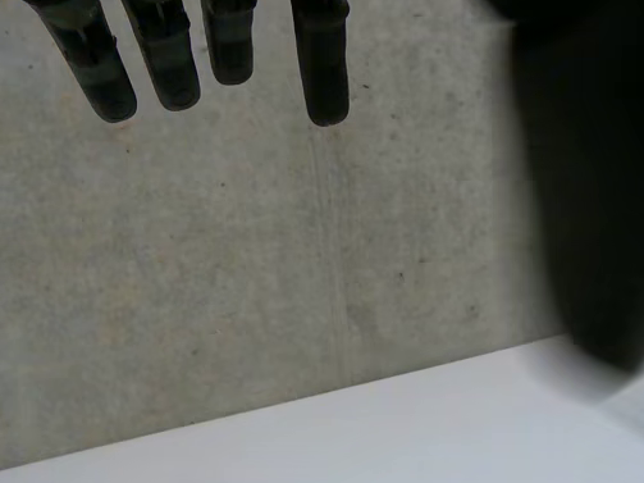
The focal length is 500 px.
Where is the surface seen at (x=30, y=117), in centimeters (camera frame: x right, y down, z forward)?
(-34.3, -14.6, 59.2)

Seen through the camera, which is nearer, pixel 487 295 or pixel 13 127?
pixel 13 127

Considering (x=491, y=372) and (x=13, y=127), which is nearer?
(x=13, y=127)

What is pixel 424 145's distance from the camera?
719 mm

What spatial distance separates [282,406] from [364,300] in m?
0.188

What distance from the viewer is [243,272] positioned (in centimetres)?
67.8

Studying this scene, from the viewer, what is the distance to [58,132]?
0.601 m

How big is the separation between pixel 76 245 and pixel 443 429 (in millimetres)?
511

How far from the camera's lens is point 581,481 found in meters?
0.536

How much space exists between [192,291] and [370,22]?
0.432m

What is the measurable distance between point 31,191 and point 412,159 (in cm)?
49.4

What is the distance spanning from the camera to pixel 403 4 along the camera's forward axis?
0.685 metres

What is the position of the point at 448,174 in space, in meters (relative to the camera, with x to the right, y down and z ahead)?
(0.185, -0.097, 0.734)

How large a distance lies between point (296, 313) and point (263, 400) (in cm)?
13.2

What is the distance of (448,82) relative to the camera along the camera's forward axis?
2.348 ft

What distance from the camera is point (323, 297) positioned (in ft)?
2.334

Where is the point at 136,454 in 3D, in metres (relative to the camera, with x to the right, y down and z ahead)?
(-0.232, 0.265, 0.624)

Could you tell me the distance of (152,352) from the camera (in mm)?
662

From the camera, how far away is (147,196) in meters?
0.635

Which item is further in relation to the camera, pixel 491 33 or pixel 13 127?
pixel 491 33

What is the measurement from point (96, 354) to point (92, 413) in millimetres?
80
